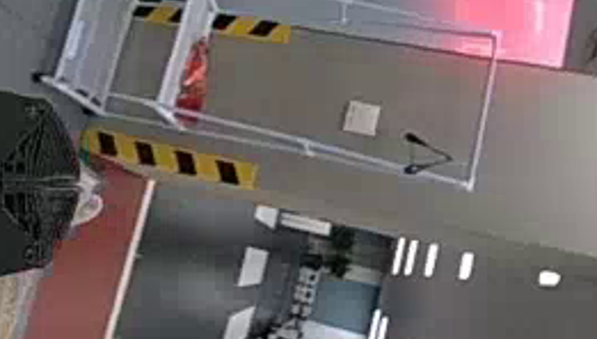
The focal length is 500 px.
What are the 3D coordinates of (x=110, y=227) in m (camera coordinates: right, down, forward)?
(-1.014, 0.315, 2.578)

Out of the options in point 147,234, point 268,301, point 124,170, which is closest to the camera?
point 124,170

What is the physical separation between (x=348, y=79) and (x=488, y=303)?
3.791 meters

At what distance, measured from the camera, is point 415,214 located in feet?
6.265

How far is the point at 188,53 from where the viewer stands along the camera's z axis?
1.857m

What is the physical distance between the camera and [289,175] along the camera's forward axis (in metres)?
1.982

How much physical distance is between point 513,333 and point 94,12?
12.941 feet

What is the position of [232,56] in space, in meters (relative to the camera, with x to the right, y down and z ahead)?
(-0.286, -0.481, 2.103)

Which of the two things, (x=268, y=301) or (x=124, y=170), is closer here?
(x=124, y=170)

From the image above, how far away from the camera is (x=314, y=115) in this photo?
6.641 ft

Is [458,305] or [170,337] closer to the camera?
[170,337]

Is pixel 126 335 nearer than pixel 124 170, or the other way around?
pixel 124 170

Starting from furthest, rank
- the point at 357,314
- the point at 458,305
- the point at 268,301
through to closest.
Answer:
the point at 357,314, the point at 268,301, the point at 458,305

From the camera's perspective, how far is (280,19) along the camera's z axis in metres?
2.106

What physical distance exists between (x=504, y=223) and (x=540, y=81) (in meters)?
0.563

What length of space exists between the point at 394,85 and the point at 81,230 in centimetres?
156.7

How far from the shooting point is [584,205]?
1.870 meters

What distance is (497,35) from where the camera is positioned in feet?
5.919

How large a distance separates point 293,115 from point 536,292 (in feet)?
9.471

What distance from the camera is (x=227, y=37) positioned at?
2.121 metres

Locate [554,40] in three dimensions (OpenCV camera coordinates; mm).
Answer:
(976, -496, 2023)

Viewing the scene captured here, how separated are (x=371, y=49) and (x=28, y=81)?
1.324m

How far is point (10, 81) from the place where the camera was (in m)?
1.588
